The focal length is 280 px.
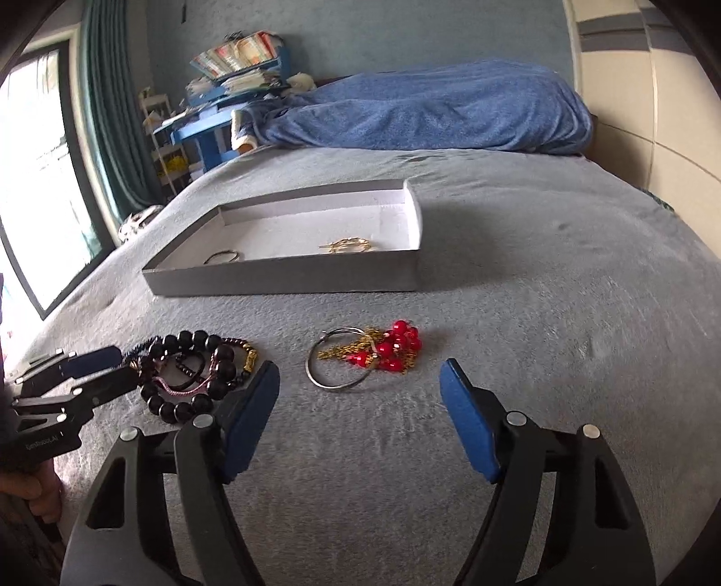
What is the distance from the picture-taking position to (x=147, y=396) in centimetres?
14.6

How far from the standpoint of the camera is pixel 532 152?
0.696 meters

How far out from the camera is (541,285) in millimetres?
201

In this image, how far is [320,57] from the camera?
1.270 meters

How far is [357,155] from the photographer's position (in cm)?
72.4

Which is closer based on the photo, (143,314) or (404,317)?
(404,317)

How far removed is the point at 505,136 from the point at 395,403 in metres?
0.923

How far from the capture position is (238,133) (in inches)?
35.65

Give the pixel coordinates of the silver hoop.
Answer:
(338, 361)

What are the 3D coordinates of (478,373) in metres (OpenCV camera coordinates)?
(0.072, 0.046, 0.149)

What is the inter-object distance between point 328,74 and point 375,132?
0.998 meters

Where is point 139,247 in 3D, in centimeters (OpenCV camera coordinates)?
(-40.2, -8.9, 39.0)

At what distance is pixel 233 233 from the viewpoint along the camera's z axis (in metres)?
0.367

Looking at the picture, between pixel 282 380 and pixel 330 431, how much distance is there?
0.159 feet

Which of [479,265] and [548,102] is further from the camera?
[548,102]

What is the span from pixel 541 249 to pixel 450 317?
155 mm

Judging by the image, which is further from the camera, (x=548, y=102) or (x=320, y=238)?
(x=548, y=102)

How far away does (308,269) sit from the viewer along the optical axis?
8.33 inches
